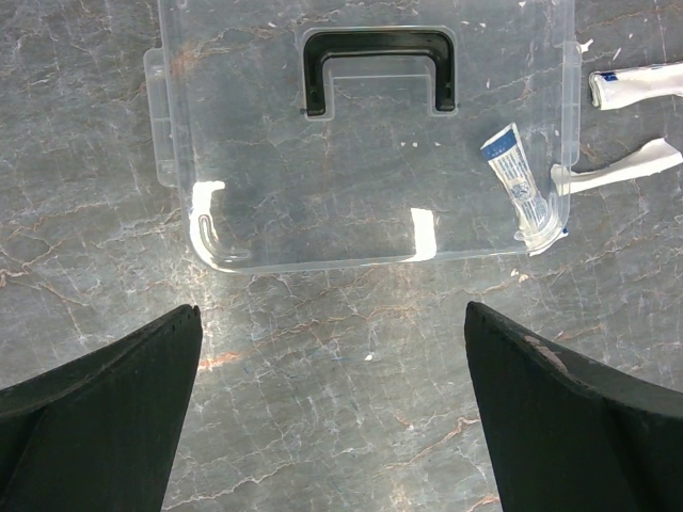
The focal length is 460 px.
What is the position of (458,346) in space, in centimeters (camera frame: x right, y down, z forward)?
(7.5, 5.8, 29.8)

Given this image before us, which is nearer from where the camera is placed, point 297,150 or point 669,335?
point 297,150

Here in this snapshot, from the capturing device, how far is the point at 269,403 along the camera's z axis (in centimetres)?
28.5

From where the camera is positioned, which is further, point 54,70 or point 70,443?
point 54,70

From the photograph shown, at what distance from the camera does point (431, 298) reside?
0.289 m

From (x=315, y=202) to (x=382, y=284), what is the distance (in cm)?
6.5

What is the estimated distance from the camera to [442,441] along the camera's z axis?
12.15 inches

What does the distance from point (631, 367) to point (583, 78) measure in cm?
19.8

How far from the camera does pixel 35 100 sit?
0.774 feet

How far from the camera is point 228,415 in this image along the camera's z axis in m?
0.283

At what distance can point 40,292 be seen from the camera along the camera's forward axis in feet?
0.830

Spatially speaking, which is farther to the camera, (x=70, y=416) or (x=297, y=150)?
(x=297, y=150)

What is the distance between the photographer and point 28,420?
6.5 cm

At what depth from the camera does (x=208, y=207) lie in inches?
10.19

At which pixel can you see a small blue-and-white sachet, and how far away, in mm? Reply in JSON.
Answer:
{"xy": [518, 181], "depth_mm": 278}

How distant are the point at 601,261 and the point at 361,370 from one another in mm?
173

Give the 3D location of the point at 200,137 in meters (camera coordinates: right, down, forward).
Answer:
(-0.077, -0.065, 0.251)

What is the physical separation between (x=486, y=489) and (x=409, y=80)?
0.276m
